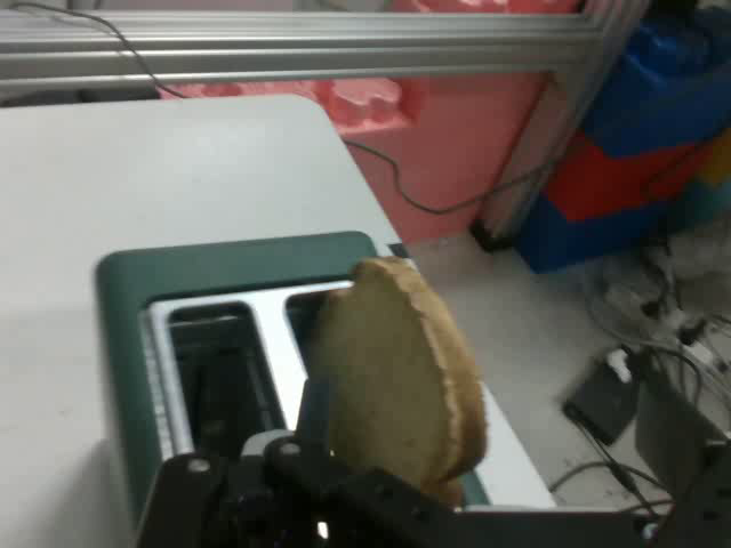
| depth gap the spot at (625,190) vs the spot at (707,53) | 0.182m |
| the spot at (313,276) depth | 0.299m |
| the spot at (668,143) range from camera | 1.248m |
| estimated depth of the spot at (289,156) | 0.597m |
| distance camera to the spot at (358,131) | 1.059m |
